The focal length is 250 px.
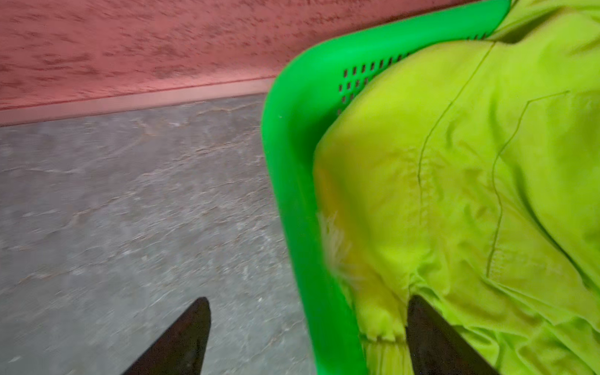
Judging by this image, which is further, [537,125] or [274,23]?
[274,23]

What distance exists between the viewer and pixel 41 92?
11.13 inches

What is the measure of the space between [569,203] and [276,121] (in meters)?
0.219

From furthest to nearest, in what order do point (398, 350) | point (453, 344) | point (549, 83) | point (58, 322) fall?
point (58, 322) > point (549, 83) > point (398, 350) > point (453, 344)

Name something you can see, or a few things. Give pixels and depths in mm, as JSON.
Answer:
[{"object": "lime shorts", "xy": [492, 186], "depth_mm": 188}, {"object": "green basket", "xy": [300, 129], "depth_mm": 172}]

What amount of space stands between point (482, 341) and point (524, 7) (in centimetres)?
21.8

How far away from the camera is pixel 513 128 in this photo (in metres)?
0.182

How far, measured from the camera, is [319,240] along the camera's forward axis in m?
0.137

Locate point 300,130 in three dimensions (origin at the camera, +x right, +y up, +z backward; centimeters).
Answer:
(0.0, 3.7, -17.2)

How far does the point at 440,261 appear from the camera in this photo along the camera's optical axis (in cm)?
17.7

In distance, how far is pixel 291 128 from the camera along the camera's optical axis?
16.1cm

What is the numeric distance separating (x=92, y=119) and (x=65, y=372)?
0.723 feet

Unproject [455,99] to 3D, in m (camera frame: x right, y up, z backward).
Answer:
(0.112, 0.059, -0.174)

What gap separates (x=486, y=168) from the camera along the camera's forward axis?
0.628 feet

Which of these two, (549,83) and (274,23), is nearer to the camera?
(549,83)

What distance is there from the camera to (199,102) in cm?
27.7

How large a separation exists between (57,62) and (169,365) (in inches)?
12.63

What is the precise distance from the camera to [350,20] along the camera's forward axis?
24.4cm
